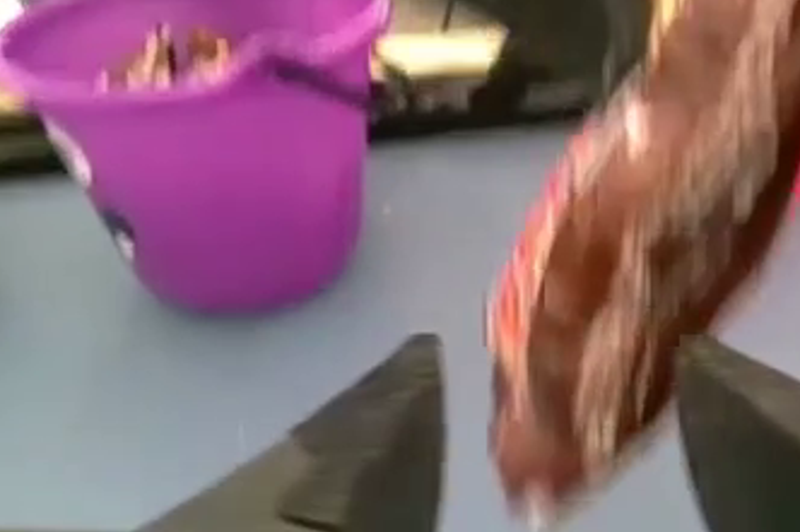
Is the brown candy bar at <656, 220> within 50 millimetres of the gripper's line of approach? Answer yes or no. Yes
